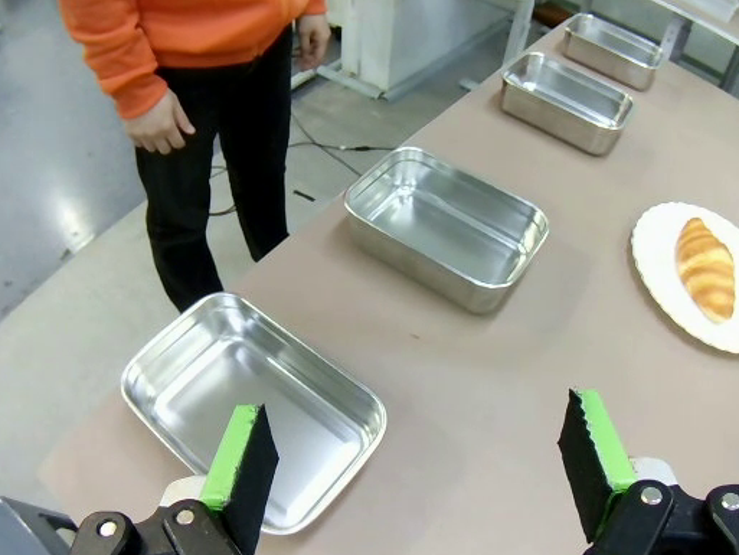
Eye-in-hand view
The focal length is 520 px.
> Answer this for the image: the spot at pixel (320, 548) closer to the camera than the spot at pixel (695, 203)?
yep
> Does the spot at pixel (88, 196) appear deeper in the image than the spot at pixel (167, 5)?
yep
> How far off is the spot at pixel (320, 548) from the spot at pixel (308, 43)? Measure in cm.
82.6 cm
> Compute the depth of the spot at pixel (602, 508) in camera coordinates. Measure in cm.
9.9 cm
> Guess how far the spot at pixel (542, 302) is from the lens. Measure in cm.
49.8 cm
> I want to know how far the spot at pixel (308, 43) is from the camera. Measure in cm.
88.4 cm
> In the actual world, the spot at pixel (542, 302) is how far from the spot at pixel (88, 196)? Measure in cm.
172.1 cm
